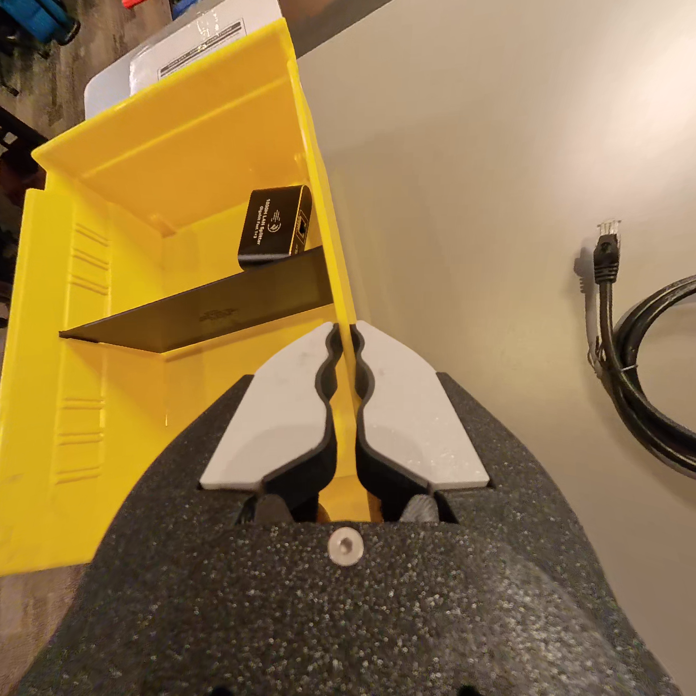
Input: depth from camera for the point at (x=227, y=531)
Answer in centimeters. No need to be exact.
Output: 5 cm
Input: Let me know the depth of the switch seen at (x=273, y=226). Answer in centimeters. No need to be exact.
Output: 23 cm
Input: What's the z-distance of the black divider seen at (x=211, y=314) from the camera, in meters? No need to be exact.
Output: 0.21 m
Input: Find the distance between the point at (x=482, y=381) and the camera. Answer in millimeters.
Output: 198 mm
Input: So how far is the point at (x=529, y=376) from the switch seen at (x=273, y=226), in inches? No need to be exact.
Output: 9 in
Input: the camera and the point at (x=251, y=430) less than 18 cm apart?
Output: yes
